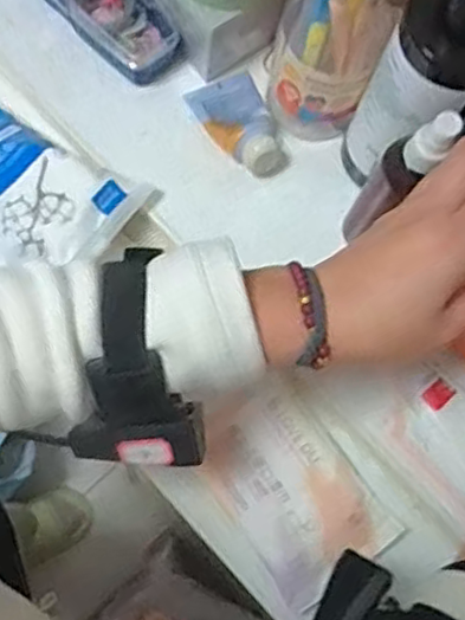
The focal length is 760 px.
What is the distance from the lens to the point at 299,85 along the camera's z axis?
0.520 metres

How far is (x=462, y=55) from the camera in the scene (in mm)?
431

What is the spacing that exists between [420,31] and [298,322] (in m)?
0.187

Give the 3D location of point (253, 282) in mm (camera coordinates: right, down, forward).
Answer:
(10, -14, 384)

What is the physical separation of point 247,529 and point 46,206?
254 mm

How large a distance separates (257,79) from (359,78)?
9.5cm

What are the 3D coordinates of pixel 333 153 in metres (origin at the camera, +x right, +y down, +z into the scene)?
(0.073, -0.115, 0.577)

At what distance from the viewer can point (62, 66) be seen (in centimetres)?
57.7

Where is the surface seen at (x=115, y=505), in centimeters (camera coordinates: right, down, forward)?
(-21.6, 36.0, 137.5)

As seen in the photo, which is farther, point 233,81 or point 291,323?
point 233,81

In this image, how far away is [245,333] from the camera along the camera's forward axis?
1.197 ft

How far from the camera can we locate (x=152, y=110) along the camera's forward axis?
57.0cm

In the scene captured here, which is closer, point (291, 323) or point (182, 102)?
point (291, 323)

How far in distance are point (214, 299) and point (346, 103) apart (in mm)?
230

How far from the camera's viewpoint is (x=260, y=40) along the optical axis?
1.902ft

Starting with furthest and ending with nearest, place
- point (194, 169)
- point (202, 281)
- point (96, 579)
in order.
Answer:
point (96, 579), point (194, 169), point (202, 281)

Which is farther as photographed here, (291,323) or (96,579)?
(96,579)

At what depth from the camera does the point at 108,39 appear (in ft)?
1.800

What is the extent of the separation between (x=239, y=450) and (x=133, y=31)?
1.015 ft

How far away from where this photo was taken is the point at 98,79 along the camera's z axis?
22.57 inches

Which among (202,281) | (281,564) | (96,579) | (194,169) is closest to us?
(202,281)

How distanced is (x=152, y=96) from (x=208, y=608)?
626 mm

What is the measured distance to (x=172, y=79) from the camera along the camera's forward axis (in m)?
0.571
